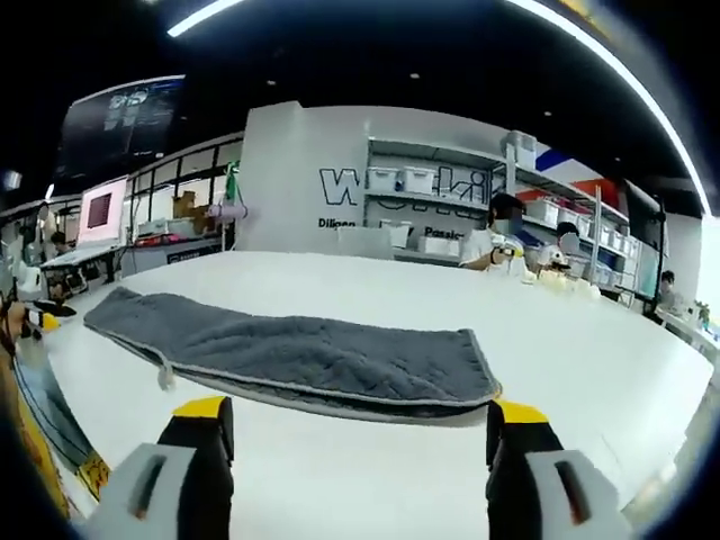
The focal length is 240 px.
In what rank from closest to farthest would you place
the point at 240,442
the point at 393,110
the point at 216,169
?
the point at 240,442
the point at 393,110
the point at 216,169

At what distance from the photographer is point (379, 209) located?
269.5 centimetres

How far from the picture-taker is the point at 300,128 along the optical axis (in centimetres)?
243.9

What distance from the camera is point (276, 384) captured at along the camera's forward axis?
0.687 feet

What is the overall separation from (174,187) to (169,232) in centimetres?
214.7

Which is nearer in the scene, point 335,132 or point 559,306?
point 559,306

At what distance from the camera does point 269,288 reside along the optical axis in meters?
0.58

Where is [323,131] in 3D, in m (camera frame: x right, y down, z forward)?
(-0.481, -1.986, 2.466)

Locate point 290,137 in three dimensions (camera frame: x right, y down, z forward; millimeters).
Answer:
(-901, -1924, 2464)

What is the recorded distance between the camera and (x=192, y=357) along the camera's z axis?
224mm

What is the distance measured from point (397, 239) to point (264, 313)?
2031 mm

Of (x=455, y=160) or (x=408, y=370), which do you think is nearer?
(x=408, y=370)

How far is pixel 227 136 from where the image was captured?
295.0 cm

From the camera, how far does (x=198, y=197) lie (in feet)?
10.85

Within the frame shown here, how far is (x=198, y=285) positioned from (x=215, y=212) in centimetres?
199.9

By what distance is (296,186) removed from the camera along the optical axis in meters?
2.67

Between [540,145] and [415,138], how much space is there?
1.97 metres

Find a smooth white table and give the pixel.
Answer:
[585, 371]
